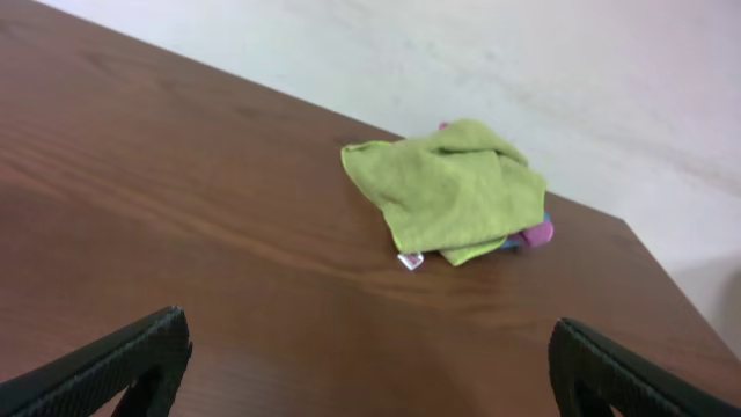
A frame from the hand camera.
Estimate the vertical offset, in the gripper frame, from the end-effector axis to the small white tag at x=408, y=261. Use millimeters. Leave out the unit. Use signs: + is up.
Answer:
-141
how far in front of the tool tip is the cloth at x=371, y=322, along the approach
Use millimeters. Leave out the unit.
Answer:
171
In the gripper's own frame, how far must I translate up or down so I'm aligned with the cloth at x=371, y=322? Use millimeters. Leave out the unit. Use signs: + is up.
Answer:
-145
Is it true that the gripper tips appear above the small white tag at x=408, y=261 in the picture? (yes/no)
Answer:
no
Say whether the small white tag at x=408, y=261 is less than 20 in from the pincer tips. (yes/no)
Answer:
yes
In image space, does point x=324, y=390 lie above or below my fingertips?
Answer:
below
